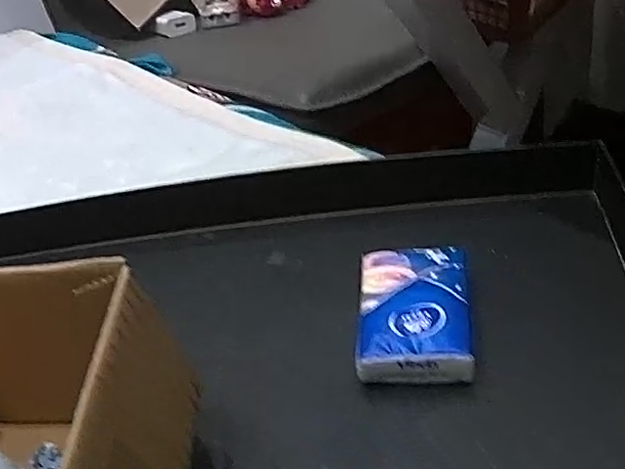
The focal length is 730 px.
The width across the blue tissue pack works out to 51 millimetres.
